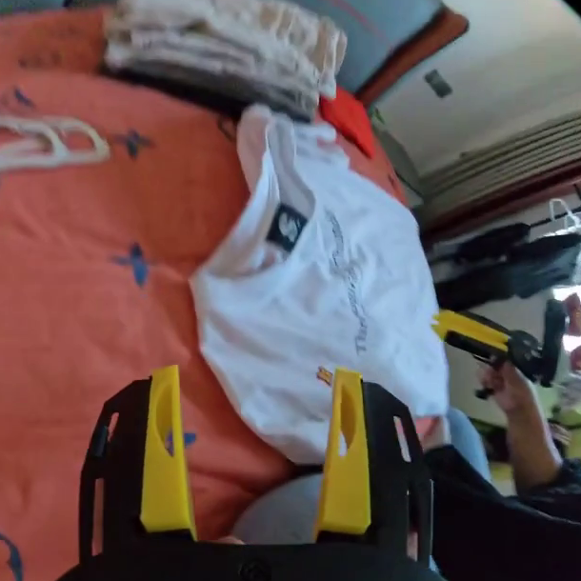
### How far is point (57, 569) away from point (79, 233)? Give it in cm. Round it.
About 31 cm apart.

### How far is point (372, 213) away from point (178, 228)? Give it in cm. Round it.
About 47 cm apart.

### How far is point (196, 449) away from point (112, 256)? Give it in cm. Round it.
About 21 cm apart.

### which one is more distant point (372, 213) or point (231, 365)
point (372, 213)

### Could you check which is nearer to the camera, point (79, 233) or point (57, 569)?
It looks like point (57, 569) is nearer.

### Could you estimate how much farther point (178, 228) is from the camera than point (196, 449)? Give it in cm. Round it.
I'd say 9 cm.

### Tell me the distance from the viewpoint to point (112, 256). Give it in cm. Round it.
It's roughly 23 cm from the lens.

